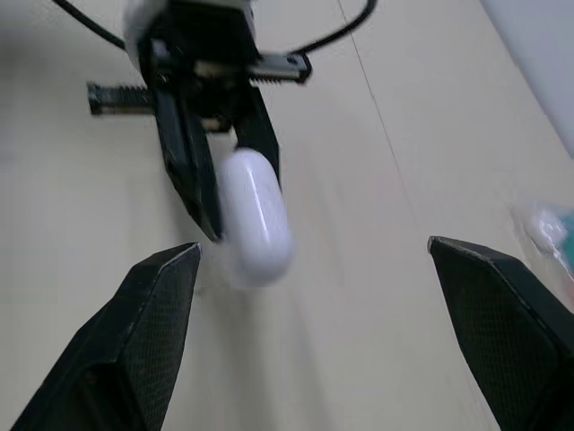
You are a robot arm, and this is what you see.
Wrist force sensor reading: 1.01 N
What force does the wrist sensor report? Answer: The wrist sensor reports a force of 1.01 N.
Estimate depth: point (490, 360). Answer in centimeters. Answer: 7.3
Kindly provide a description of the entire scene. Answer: A black robotic gripper with cables enters from the top and holds a smooth, white, rounded object above a pale, off-white surface. Two black, textured gripper fingers appear at the lower left and lower right, with nothing between their tips. At the right edge, part of what appears to be a clear plastic packet with white and teal contents is visible.
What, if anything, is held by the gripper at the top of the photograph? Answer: A smooth, white, rounded object
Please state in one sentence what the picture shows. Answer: The picture shows a black robotic gripper holding a white, rounded object over a pale surface, viewed from between the dark fingers of another gripper.
